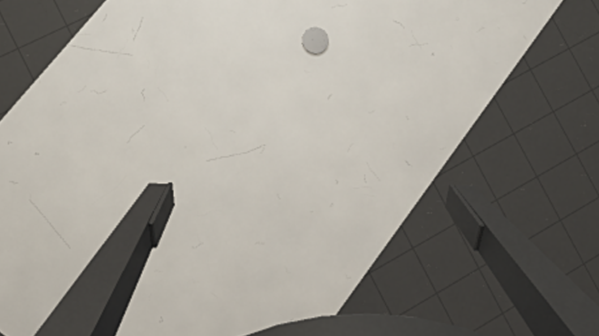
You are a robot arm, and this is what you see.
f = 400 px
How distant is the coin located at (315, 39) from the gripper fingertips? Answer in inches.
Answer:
about 10.6 inches
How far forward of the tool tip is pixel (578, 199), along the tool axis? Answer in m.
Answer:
about 0.224 meters
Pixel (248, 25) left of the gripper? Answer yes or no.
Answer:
yes
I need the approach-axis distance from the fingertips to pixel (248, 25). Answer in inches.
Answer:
about 10.7 inches
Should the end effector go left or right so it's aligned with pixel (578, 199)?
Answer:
right
